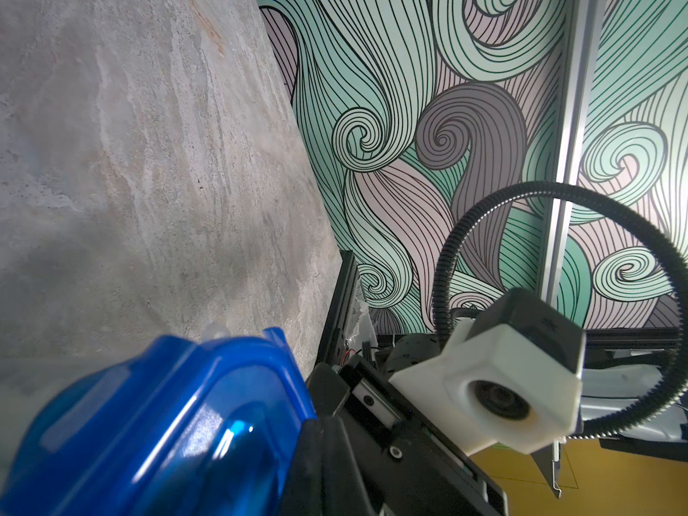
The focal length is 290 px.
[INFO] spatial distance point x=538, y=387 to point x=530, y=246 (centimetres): 63.1
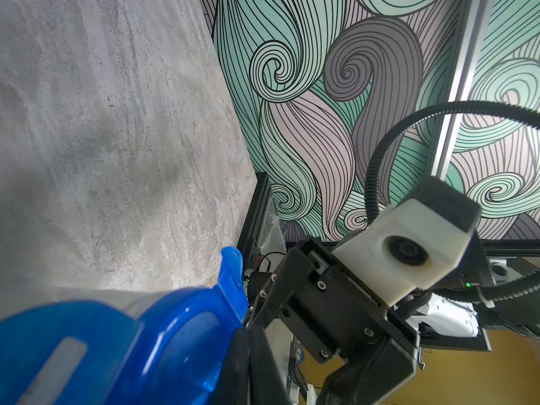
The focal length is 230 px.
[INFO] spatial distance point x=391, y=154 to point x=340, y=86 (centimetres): 20.3
